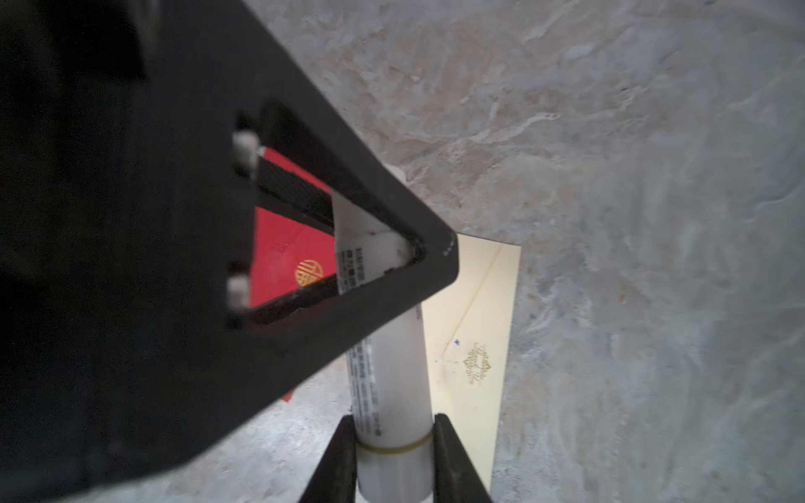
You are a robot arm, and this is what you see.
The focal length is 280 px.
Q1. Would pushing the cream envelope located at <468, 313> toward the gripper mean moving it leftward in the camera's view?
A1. yes

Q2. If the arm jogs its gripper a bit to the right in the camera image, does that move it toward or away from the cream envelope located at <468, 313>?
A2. toward

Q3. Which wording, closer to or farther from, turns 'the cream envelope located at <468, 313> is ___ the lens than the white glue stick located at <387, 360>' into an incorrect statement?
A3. closer to

